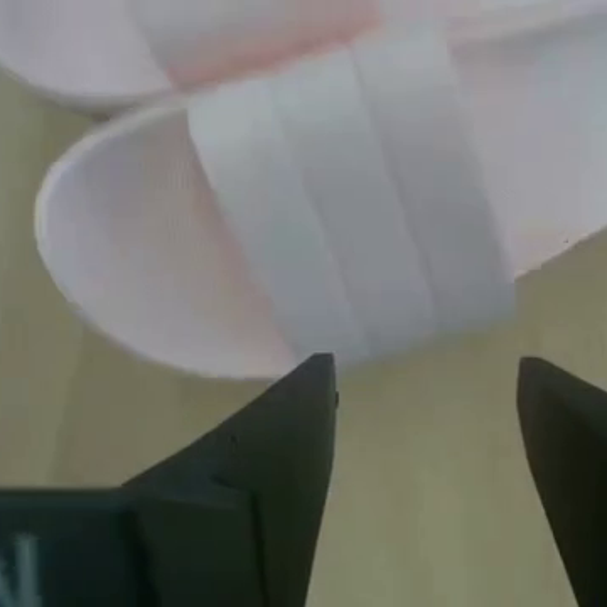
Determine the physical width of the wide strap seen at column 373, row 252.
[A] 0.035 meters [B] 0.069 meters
[B]
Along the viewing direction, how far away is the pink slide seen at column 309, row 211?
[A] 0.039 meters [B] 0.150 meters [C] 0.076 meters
[B]
